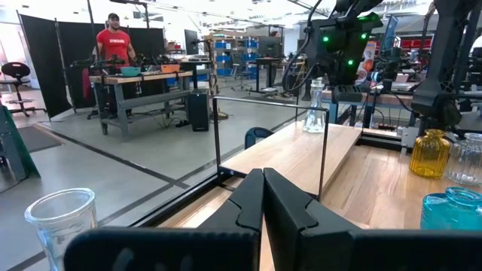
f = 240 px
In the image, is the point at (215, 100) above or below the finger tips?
above
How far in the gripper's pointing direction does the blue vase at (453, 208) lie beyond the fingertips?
approximately 5.6 in
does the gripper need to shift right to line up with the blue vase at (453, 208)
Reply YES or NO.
YES
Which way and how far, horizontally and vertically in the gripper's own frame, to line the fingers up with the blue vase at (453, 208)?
right 9.3 in and down 4.7 in
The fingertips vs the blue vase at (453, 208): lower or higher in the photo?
higher
